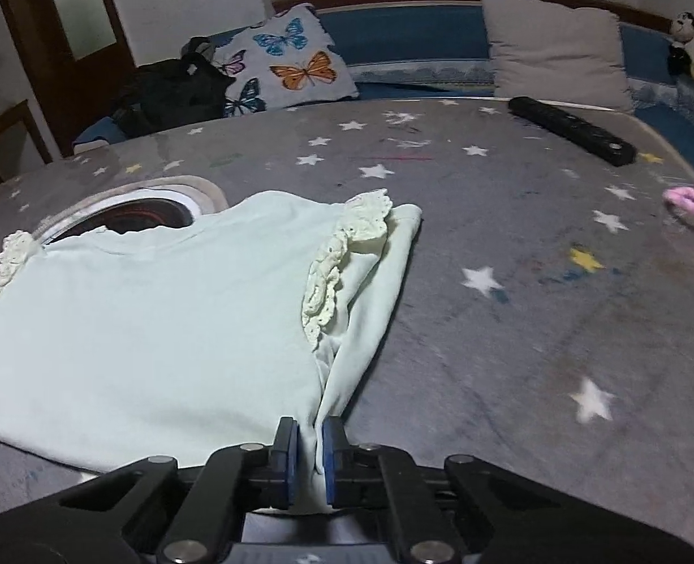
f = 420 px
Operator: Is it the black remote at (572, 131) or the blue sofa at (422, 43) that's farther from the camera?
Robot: The blue sofa.
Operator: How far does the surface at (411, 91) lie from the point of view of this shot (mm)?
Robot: 1609 millimeters.
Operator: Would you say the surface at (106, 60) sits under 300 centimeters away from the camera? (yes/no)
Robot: Yes.
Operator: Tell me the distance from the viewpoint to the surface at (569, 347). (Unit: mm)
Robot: 193 millimeters.
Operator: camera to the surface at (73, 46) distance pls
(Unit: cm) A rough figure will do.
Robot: 206 centimeters.
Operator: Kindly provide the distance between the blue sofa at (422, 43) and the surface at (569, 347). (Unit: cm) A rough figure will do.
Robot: 176 centimeters.
